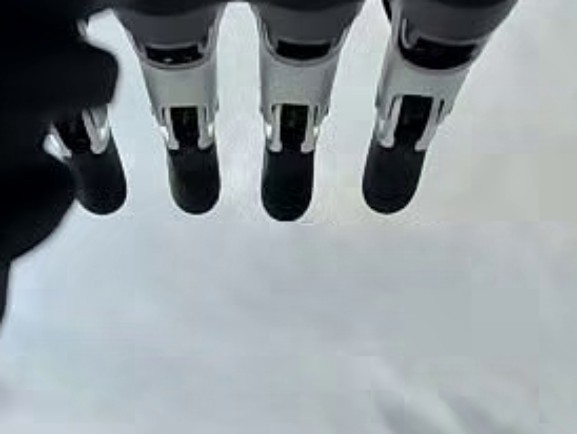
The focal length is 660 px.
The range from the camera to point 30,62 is 55 mm.
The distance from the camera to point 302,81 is 147 mm.
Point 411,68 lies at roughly 136 mm from the camera.
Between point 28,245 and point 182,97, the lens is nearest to point 28,245.
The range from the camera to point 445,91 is 143 mm.
